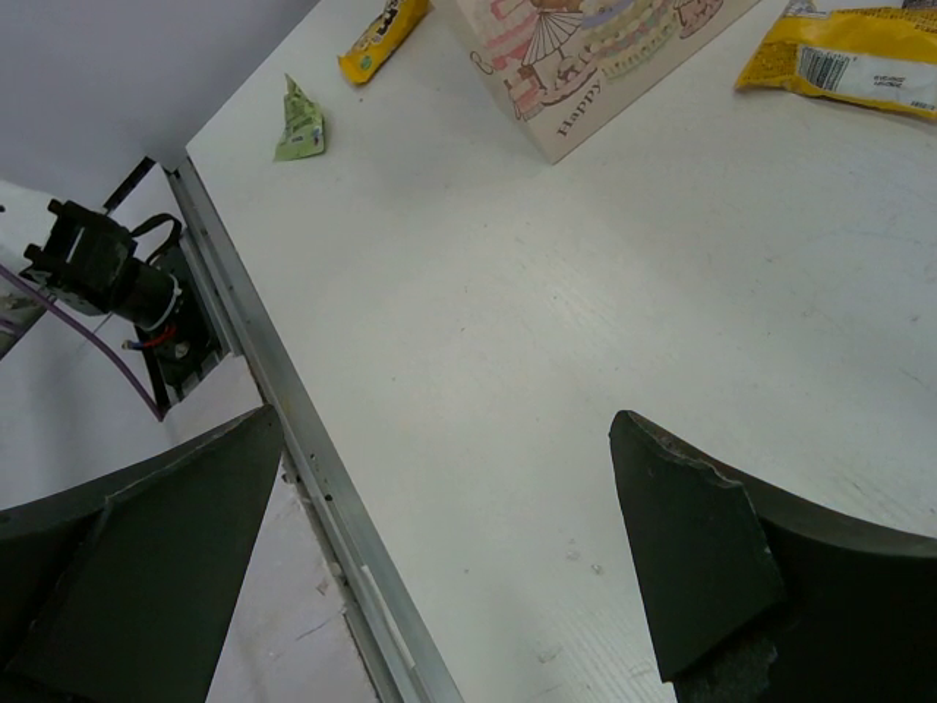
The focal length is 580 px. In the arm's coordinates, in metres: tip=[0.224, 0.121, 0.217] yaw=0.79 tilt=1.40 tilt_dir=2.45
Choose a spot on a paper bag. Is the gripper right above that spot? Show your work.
Paper bag: at (586, 60)
Going straight down, the gripper lands at: (629, 548)
Offset right in the picture ≈ 0.026 m (measured parallel to the ground, though from here the point appears left of the landing spot)
Offset up in the picture ≈ 0.310 m
Picture right, in the arm's axes = (cos(yaw), sin(yaw)) = (cos(0.79), sin(0.79)) = (0.704, 0.710)
Picture up, in the arm's axes = (-sin(yaw), cos(yaw)) = (-0.710, 0.704)
Move = offset right × picture right + offset up × picture up = 0.026 × (0.704, 0.710) + 0.310 × (-0.710, 0.704) = (-0.202, 0.237) m
Target = tip + move = (0.224, 0.121) + (-0.202, 0.237) = (0.022, 0.358) m
Distance to move = √((-0.202)² + 0.237²) = 0.311 m
Lined up (within 0.02 m)? 0.311 ≥ 0.02, so no
